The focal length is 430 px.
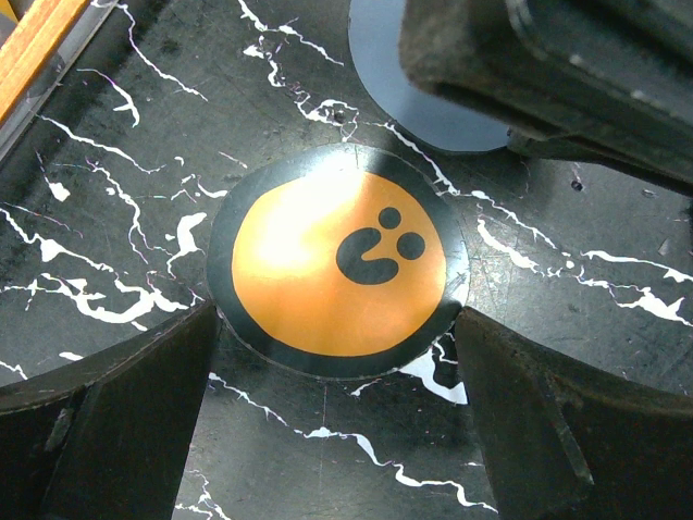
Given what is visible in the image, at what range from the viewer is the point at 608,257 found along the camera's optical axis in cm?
15.3

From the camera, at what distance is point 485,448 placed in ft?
0.386

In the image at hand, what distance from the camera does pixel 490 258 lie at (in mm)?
152

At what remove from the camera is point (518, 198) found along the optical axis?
5.94 inches

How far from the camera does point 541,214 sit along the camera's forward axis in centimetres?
15.1

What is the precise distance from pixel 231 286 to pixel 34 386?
7.6 cm

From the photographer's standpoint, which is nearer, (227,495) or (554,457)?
(554,457)

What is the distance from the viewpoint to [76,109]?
0.478ft

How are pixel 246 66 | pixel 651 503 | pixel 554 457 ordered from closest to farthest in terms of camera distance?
pixel 651 503 → pixel 554 457 → pixel 246 66

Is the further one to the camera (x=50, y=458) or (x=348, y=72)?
(x=348, y=72)

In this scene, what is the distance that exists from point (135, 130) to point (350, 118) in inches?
2.96

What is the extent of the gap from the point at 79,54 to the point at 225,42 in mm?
51

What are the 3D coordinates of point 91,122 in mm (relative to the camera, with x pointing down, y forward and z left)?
(-48, 146, 89)

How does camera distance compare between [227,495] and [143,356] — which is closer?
[143,356]

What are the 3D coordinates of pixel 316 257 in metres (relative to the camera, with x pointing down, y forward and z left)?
(-0.001, 0.149, 0.011)

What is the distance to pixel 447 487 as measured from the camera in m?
0.157

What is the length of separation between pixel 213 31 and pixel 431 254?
4.24 inches

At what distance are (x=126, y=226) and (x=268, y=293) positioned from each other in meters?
0.055

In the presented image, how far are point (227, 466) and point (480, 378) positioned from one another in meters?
0.097

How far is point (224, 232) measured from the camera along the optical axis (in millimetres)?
149

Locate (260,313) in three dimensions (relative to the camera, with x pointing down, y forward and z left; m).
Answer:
(0.019, 0.150, 0.030)

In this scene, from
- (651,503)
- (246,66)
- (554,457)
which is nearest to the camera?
(651,503)

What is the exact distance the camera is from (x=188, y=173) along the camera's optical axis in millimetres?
148
